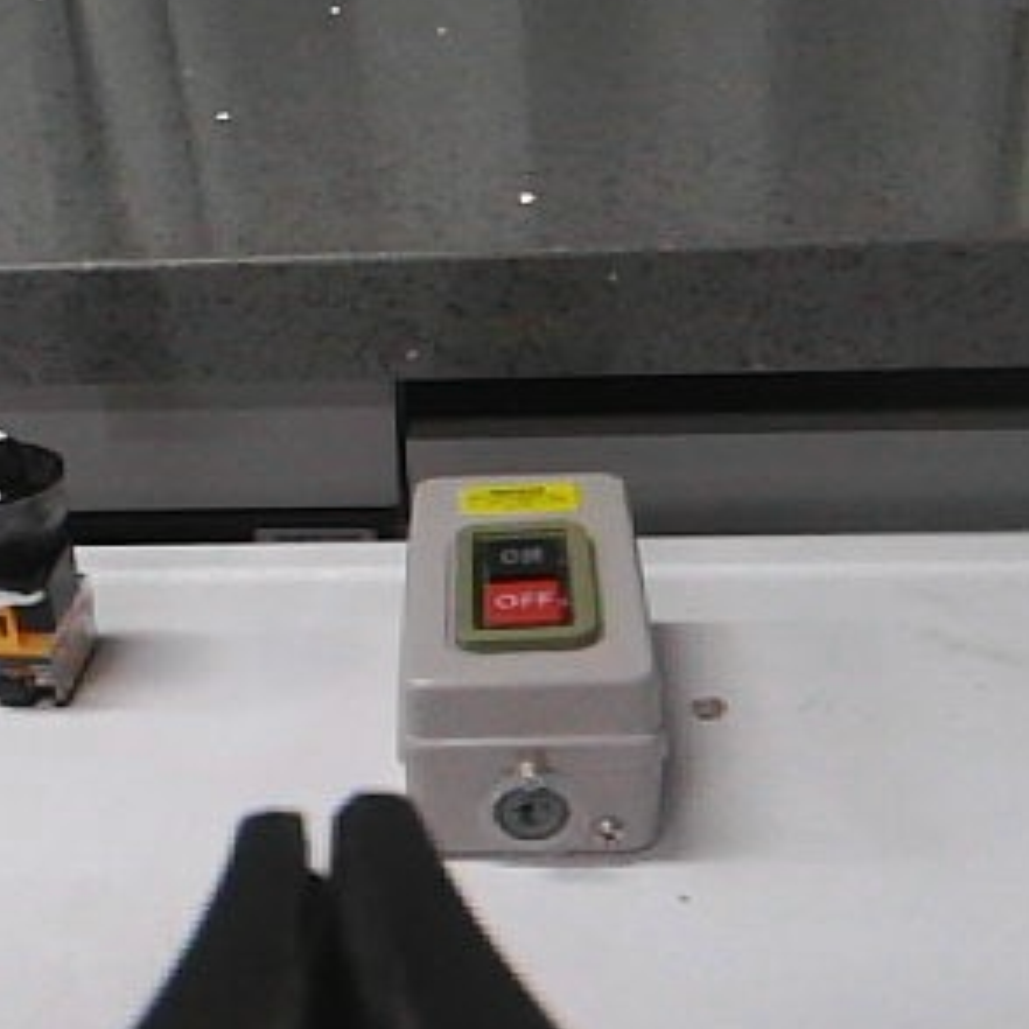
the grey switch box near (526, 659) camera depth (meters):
0.379
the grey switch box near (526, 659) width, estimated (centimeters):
5.6
